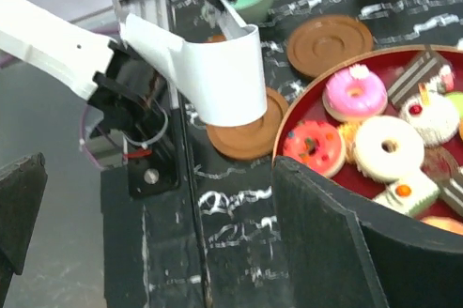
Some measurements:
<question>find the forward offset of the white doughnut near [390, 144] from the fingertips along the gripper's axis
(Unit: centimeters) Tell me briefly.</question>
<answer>About 16.3 centimeters.</answer>
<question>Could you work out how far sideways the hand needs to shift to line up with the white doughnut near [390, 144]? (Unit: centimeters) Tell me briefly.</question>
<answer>Around 23.4 centimeters to the right.</answer>
